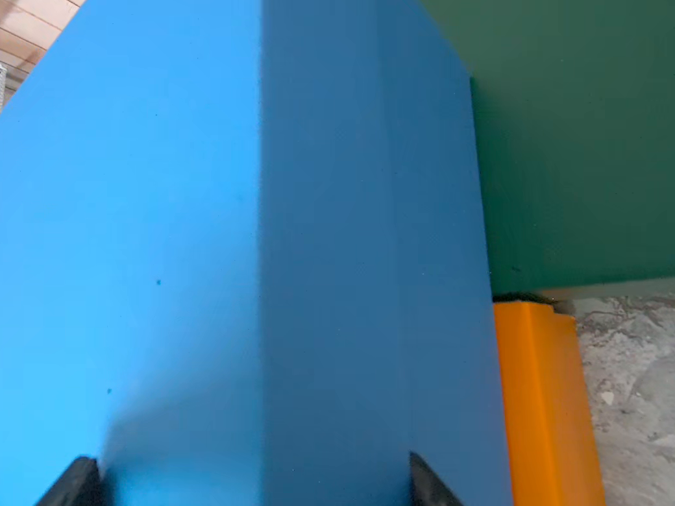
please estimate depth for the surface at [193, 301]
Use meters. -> It's roughly 0.082 meters from the lens.
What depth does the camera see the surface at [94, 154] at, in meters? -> Roughly 0.114 meters.
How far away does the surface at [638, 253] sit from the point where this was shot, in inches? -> It's about 6.3 inches away.
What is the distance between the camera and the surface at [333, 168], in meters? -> The surface at [333, 168] sits about 0.090 meters away.
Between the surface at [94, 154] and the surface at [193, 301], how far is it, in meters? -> My estimate is 0.064 meters.
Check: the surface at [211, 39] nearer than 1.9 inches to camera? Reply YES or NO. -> NO.
